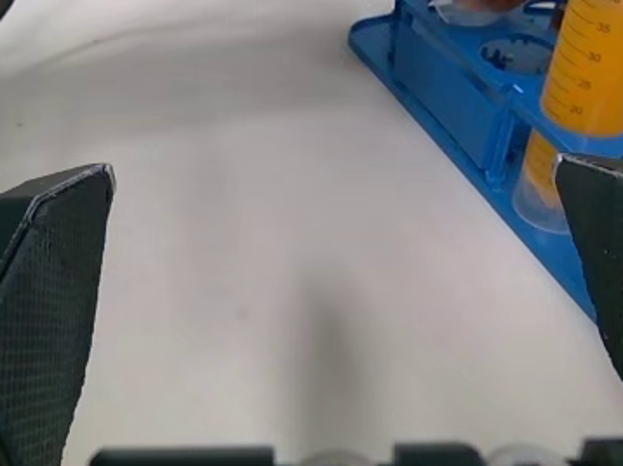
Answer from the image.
**Question:** Give the depth of the point at <281, 291> relative to the camera. (Unit: inches) Just the number.
**Answer:** 8.8

**Question:** What's the camera's distance to the point at <147, 166>? (Unit: inches) Just the number.
**Answer:** 10.4

**Question:** What's the camera depth reading for the point at <590, 14>? (Unit: inches) Just the number.
**Answer:** 7.1

**Question:** Report the point-to-point distance between the point at <590, 14> and the point at <281, 291>. (Unit: inches) Just the number.
**Answer:** 4.7

**Question:** Camera distance of the point at <312, 117>? (Unit: inches) Just the number.
**Answer:** 11.3

